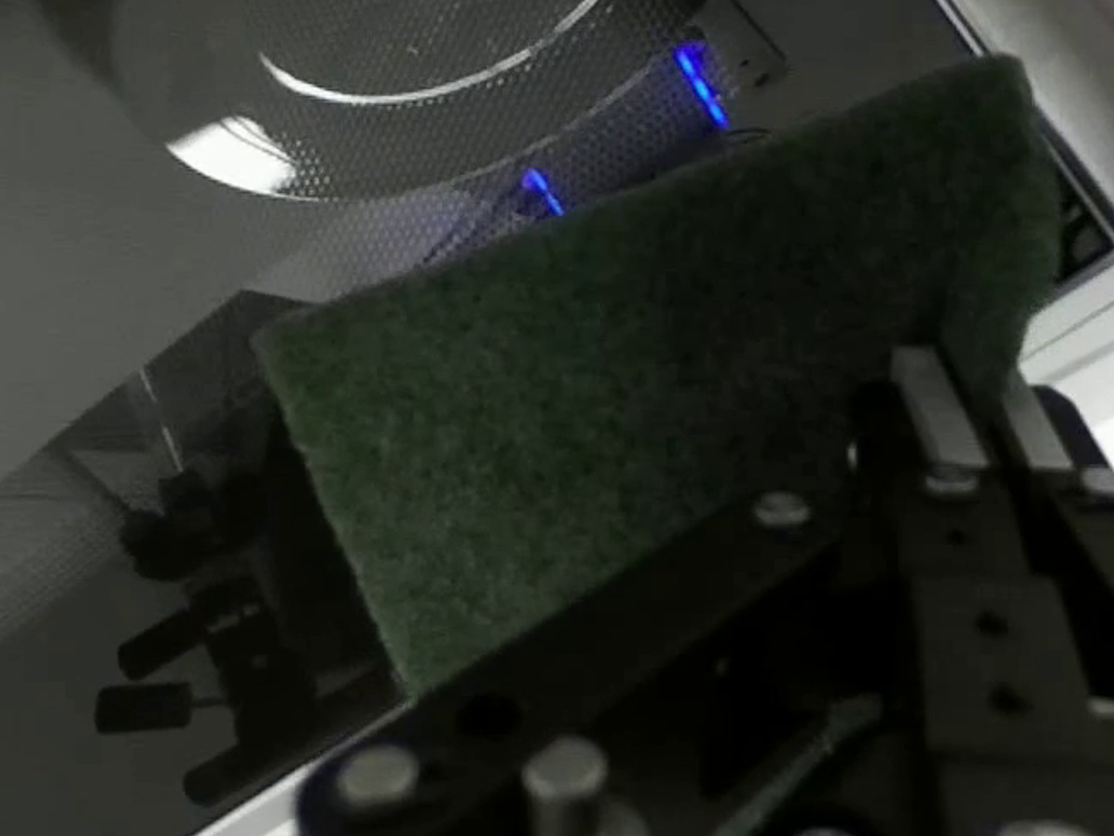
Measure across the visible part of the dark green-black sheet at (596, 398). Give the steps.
Actual size ≈ 11.6 cm
Endpoints: (325, 520), (1060, 190)
Size in the image = √((1060 - 325)² + (520 - 190)²) = 806 px
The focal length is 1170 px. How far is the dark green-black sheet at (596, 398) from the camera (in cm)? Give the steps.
Depth = focal length · actual size / size in the image = 1170 · 11.6 / 806 = 16.8 cm
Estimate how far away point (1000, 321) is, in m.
0.163
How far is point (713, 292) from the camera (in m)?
0.172
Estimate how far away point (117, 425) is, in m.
0.236
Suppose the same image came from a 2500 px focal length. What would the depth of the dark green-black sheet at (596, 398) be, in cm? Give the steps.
Depth = focal length · actual size / size in the image = 2500 · 11.6 / 806 = 36.0 cm
